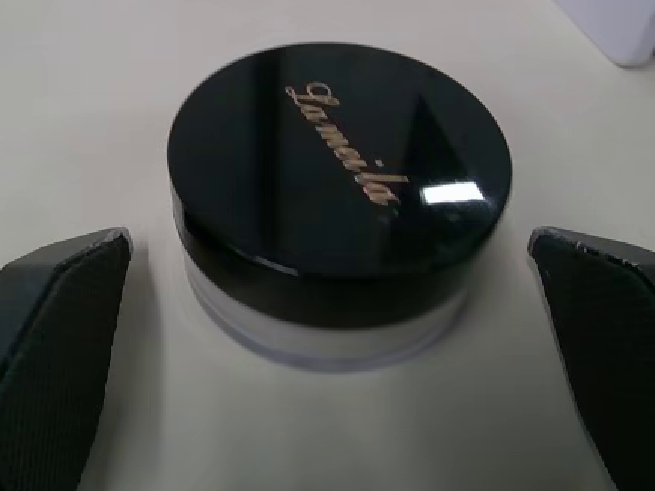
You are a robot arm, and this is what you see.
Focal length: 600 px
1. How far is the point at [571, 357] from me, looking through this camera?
9.1 centimetres
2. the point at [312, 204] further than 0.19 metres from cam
nope
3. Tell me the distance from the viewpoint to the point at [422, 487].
8.5 centimetres
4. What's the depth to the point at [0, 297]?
6.5 centimetres
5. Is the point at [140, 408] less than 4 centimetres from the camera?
nope
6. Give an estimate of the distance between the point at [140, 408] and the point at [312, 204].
4.1 centimetres
